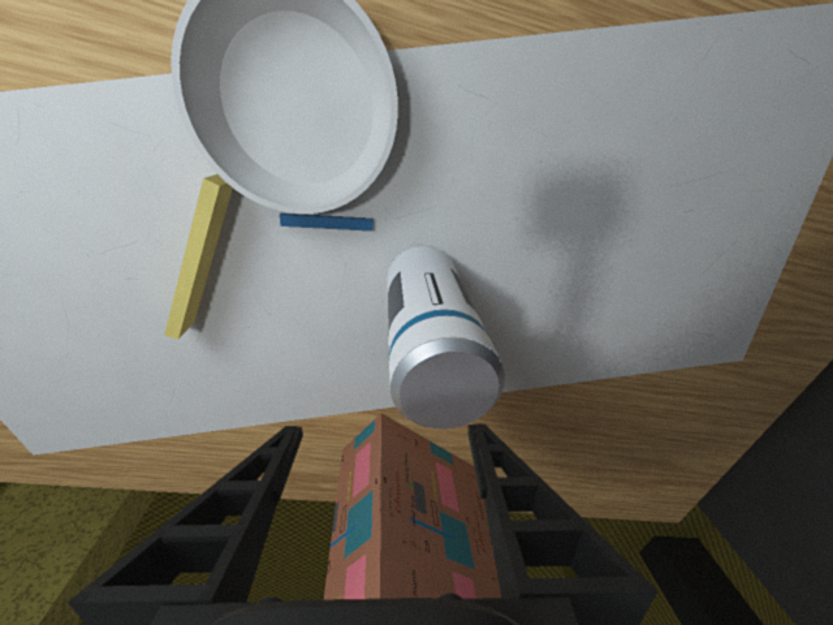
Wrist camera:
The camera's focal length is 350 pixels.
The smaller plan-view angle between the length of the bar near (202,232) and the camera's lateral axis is 62°.
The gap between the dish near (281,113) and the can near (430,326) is 5 cm.
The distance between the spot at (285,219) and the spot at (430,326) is 14 cm.
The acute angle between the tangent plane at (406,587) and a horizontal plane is 90°.
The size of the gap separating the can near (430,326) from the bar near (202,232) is 12 cm.
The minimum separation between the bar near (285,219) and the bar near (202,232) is 3 cm.
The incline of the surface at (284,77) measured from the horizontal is 0°.
